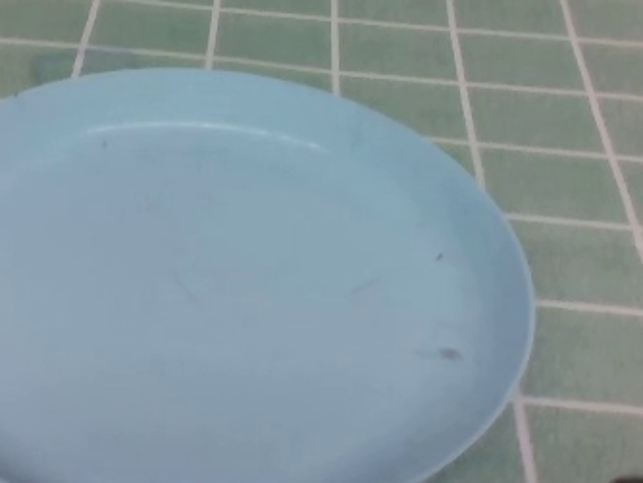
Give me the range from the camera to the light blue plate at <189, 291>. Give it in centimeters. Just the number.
34.0

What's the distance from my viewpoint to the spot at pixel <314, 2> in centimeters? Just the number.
49.8

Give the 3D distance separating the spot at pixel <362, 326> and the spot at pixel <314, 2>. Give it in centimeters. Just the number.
20.4

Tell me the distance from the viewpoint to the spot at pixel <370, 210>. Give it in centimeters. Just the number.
37.9

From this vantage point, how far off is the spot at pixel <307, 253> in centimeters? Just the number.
36.0

